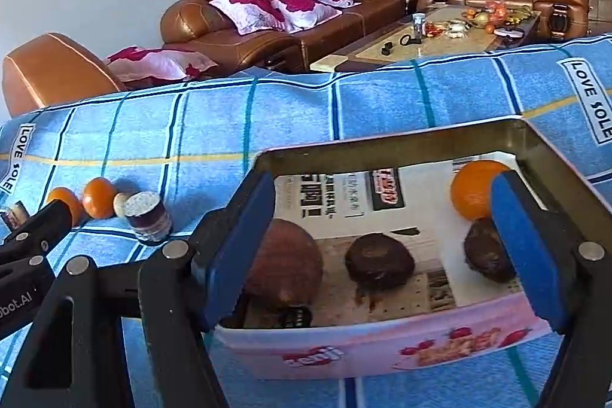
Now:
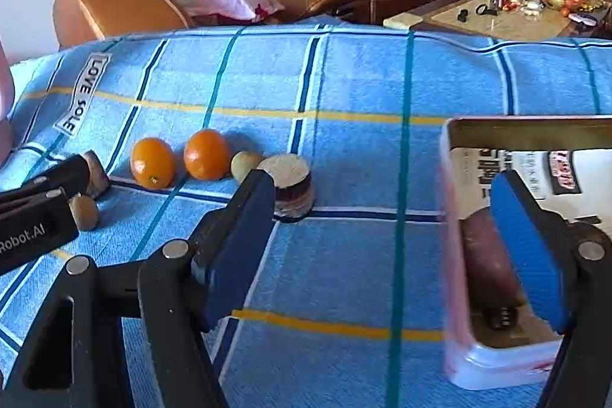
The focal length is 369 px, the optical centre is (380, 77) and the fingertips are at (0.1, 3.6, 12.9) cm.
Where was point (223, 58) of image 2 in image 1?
[113, 119]
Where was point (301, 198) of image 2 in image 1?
[155, 224]
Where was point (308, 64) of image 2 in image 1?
[173, 117]
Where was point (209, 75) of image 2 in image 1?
[103, 134]
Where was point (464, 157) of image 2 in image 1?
[287, 183]
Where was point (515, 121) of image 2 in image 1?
[323, 147]
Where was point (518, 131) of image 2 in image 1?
[332, 155]
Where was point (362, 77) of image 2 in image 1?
[212, 123]
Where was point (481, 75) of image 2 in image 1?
[310, 109]
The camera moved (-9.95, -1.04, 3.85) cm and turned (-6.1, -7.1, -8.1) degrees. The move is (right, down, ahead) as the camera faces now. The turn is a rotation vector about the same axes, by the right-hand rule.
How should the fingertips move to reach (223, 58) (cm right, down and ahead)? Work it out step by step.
Match in image 1: (113, 119)
Lens distortion: too large to triangulate
Estimated depth: about 29.9 cm
Right of the camera: about -13.6 cm
Down from the camera: about -1.7 cm
From the fingertips = (right, down, depth) - fingertips = (-13.6, -1.7, 29.9) - (0.1, 3.6, 12.9) = (-13.7, -5.3, 17.0) cm
Between the fingers? no
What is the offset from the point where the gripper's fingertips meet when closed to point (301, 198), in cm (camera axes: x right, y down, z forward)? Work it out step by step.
Match in image 1: (155, 224)
Lens distortion: too large to triangulate
Estimated depth: about 20.3 cm
Right of the camera: about -4.6 cm
Down from the camera: about 7.0 cm
From the fingertips = (right, down, depth) - fingertips = (-4.6, 7.0, 20.3) - (0.1, 3.6, 12.9) = (-4.7, 3.4, 7.4) cm
Between the fingers? no
